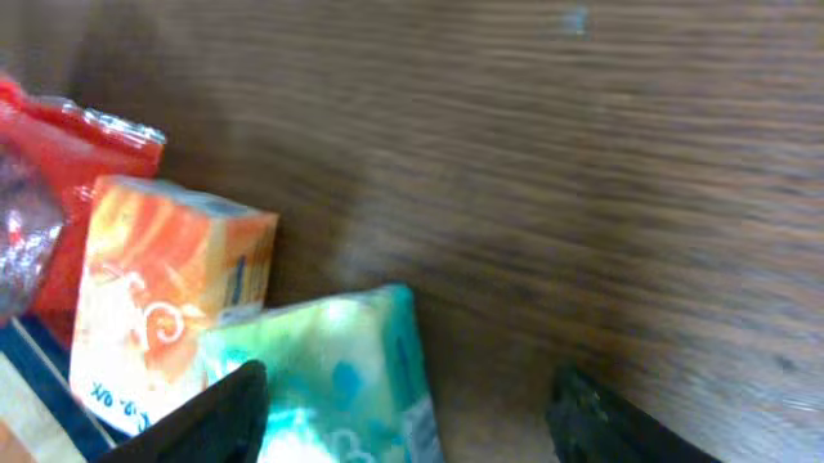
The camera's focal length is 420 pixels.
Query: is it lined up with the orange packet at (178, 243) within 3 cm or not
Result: No.
